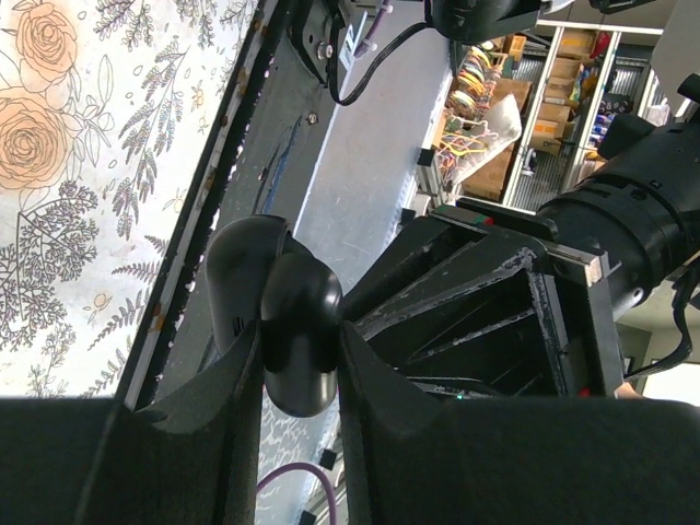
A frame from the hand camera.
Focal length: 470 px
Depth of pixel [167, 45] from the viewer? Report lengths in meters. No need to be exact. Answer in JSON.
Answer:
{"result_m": 0.24}
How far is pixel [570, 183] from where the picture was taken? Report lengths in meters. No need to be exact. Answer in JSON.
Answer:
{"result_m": 3.57}
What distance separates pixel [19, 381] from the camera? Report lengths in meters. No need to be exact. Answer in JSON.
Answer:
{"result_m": 0.21}
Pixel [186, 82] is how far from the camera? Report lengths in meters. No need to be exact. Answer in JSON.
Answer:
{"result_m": 0.26}
